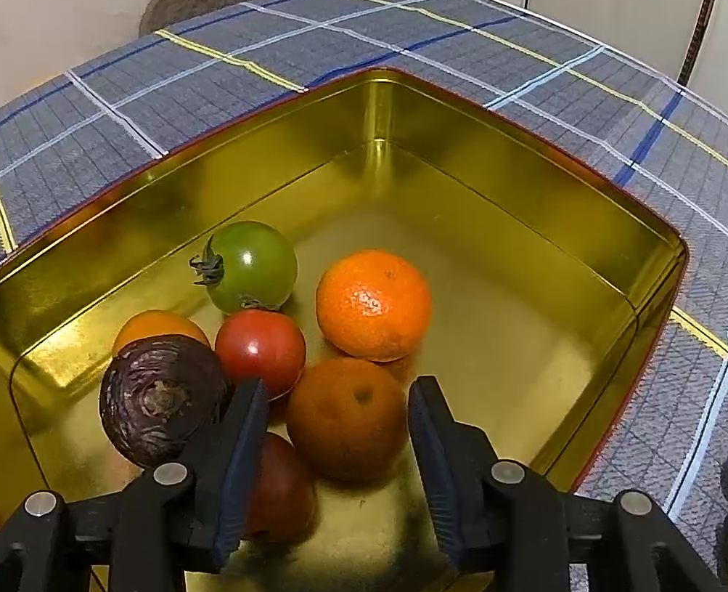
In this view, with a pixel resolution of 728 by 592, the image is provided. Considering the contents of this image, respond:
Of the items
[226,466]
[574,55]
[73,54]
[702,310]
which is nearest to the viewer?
[226,466]

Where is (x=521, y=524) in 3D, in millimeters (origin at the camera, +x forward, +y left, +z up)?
(63, -26, -38)

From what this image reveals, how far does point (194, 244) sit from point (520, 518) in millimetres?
177

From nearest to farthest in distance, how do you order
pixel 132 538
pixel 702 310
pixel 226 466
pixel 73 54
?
pixel 132 538 → pixel 226 466 → pixel 702 310 → pixel 73 54

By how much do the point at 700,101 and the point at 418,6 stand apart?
0.33 metres

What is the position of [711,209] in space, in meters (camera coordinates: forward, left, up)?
(0.232, -0.239, 0.054)

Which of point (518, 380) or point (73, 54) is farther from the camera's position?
point (73, 54)

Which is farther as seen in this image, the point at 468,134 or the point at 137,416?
the point at 468,134

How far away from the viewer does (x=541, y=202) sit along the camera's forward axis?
0.631 feet

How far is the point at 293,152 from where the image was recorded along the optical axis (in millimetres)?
207

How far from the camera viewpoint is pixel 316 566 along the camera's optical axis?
0.12 meters

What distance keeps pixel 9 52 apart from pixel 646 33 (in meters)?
1.71

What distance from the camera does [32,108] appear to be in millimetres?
295

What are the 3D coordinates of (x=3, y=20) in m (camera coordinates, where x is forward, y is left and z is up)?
(0.833, 1.099, 0.839)

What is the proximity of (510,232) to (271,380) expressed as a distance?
133 millimetres

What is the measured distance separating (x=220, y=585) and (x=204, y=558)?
72 mm

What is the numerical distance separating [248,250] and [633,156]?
266 mm

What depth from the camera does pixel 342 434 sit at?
119mm

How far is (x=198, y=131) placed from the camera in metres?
0.26

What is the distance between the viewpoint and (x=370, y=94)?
214 millimetres

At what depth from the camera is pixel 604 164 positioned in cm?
25.0

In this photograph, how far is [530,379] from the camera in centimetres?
16.2

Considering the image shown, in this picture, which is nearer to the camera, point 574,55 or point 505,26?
point 574,55
